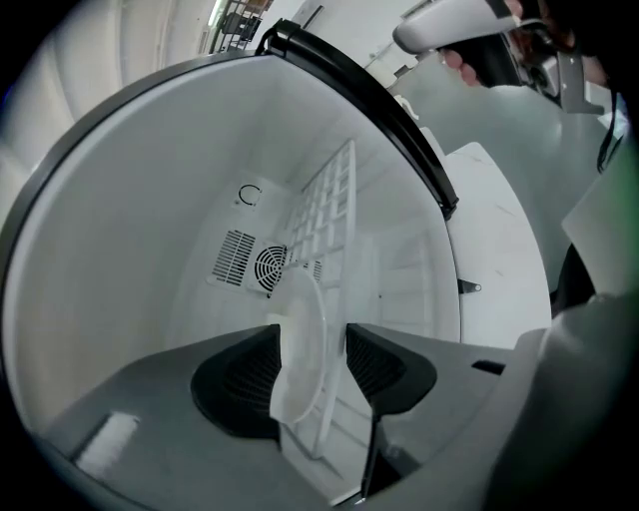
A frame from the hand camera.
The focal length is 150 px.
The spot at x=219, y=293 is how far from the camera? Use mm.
199 millimeters
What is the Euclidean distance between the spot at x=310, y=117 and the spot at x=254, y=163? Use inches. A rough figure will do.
5 inches
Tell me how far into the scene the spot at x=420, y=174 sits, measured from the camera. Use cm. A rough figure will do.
23 centimeters
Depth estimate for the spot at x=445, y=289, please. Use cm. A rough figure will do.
23 centimeters
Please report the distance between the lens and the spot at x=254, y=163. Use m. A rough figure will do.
0.25 meters
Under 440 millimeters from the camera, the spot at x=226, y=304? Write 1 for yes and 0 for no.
1
